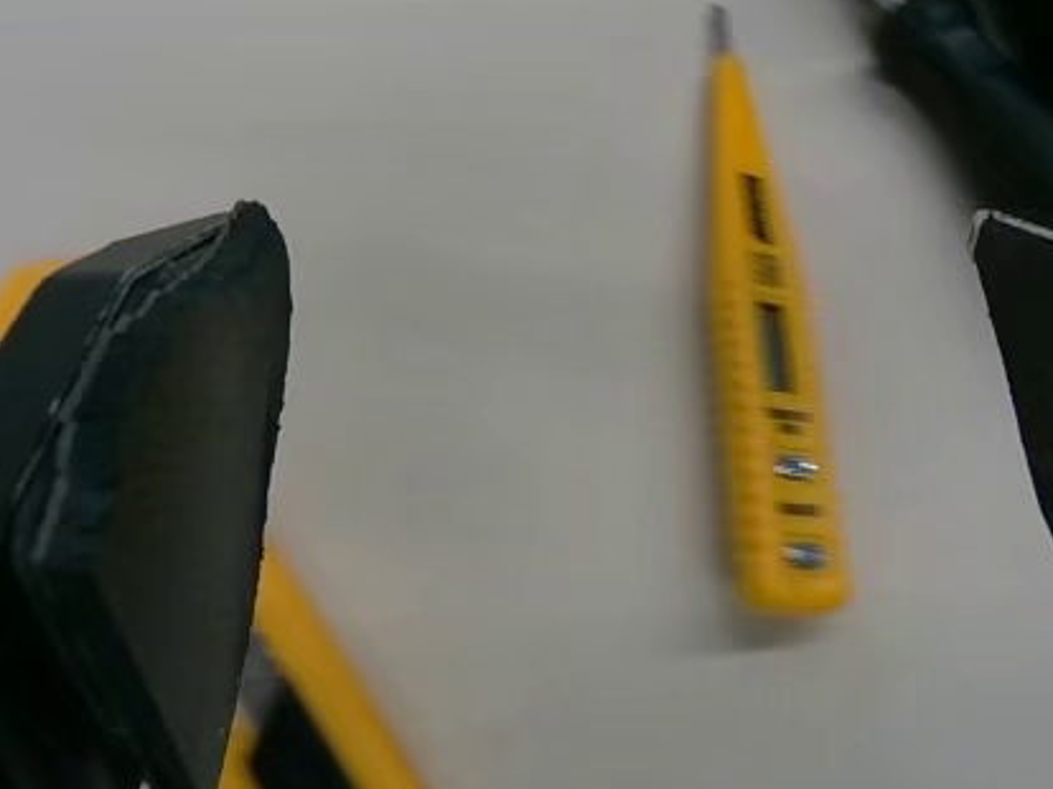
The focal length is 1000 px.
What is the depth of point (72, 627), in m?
0.056
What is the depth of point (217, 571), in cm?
7.3
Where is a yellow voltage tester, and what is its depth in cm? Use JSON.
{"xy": [792, 568], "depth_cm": 17.1}
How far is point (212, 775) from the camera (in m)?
0.070
